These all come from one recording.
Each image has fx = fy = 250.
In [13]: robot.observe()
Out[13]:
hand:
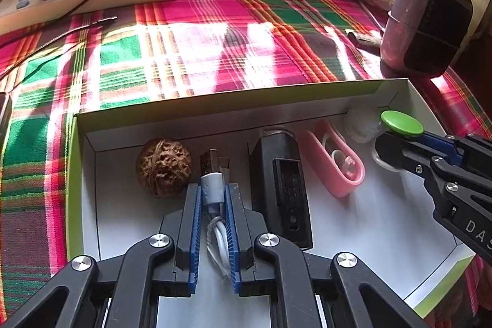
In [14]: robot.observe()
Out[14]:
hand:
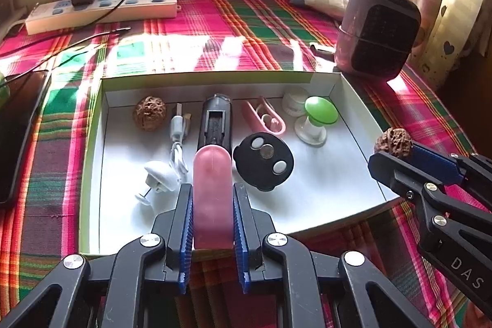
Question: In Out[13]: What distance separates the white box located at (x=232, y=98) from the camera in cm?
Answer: 13.2

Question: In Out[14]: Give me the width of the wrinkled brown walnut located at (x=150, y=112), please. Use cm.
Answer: 2.8

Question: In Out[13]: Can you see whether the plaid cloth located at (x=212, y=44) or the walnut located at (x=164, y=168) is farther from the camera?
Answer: plaid cloth

